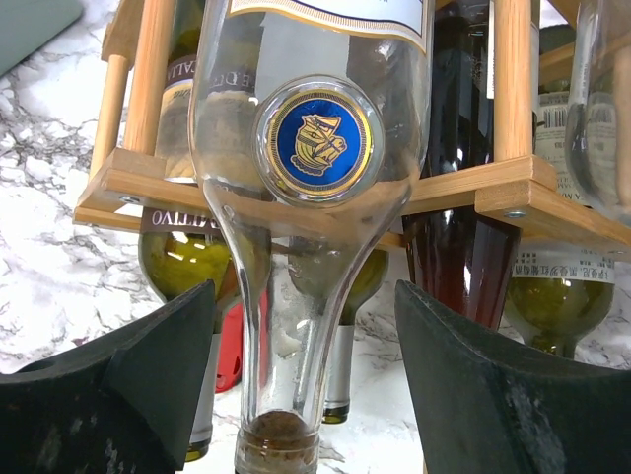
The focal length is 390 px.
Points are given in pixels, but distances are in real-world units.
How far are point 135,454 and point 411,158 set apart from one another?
0.11m

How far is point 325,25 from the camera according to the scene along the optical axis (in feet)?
0.35

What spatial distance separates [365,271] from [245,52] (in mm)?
184

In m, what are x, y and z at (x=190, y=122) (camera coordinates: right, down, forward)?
(-0.044, -0.040, 0.132)

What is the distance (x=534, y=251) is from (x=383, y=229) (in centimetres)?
16.1

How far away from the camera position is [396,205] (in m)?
0.13

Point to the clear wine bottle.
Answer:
[313,198]

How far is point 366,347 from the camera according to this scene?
1.174ft

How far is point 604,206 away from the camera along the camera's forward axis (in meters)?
0.15

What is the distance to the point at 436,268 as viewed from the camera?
0.21 meters

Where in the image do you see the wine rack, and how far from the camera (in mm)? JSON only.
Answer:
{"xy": [128, 184], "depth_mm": 149}

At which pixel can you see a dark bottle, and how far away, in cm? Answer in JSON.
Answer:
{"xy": [459, 259], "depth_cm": 20.3}

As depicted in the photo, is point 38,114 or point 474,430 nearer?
point 474,430

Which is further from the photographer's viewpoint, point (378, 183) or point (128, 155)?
point (128, 155)

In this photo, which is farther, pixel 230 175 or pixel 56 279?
pixel 56 279

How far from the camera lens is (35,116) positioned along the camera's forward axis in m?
0.45

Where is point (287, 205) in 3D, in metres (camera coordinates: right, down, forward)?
(-0.009, -0.010, 0.115)

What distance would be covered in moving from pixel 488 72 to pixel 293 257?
145 mm

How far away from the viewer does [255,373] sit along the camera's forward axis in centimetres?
13.2

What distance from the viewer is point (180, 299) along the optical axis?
124 millimetres
